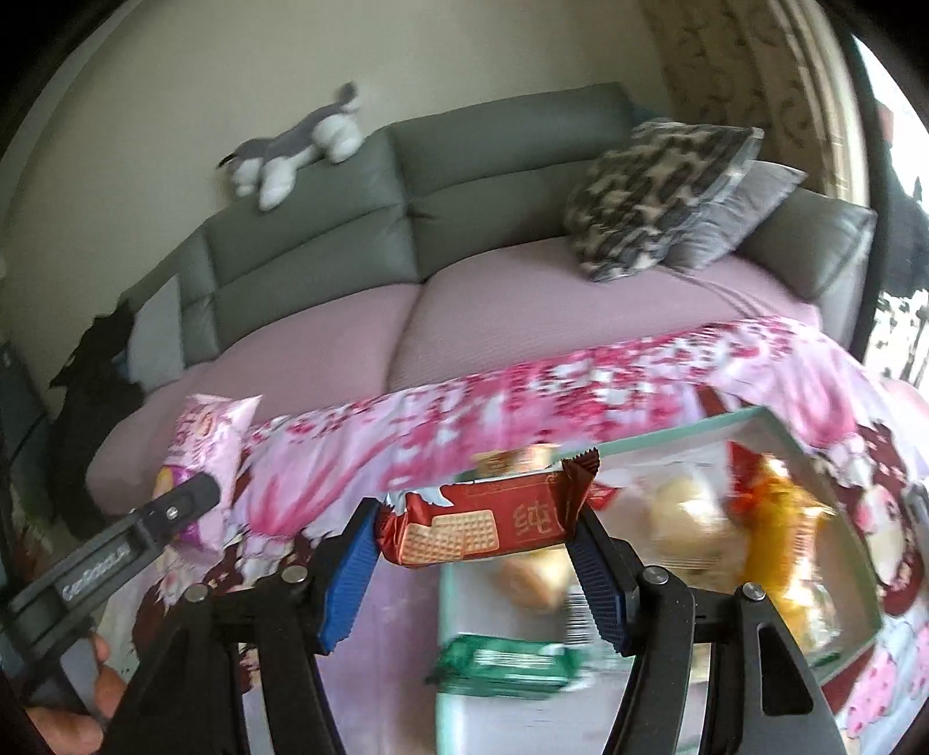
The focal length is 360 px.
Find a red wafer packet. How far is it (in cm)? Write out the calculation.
Location: (524, 512)
Edge pixels: (484, 481), (500, 555)
Span in pixels = √((500 − 484)² + (555 − 481)²) = 76 px
True span ≈ 2.4 cm
Distance = focal length × true span ÷ span in pixels = 360 × 2.4 ÷ 76 = 11.4 cm
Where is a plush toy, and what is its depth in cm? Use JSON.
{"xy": [330, 132], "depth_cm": 79.0}
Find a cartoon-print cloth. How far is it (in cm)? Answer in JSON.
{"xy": [308, 467], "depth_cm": 38.1}
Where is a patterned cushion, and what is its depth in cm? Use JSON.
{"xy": [643, 195], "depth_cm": 45.1}
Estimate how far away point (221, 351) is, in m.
1.052
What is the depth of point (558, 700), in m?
0.157
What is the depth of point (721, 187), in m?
0.375
